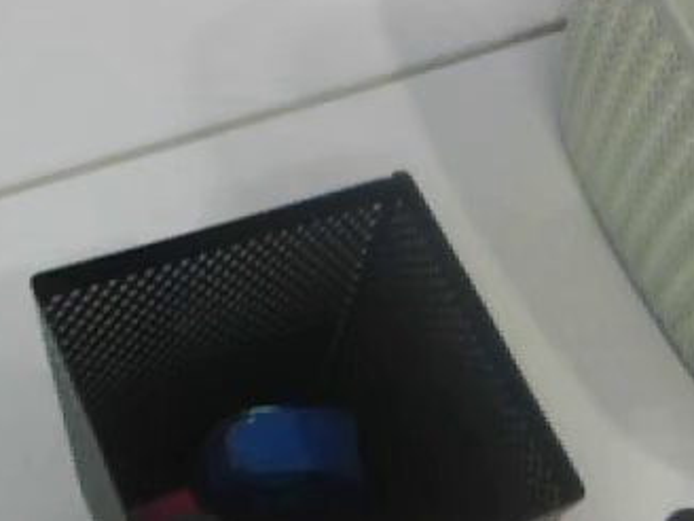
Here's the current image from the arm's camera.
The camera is 26 cm above the tabletop.
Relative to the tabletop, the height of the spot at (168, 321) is 8 cm.
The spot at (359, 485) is 3 cm above the tabletop.
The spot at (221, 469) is 3 cm above the tabletop.
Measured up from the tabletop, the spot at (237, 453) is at 4 cm.
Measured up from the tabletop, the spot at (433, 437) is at 7 cm.
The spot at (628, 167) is 4 cm above the tabletop.
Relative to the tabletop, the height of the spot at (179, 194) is 0 cm.
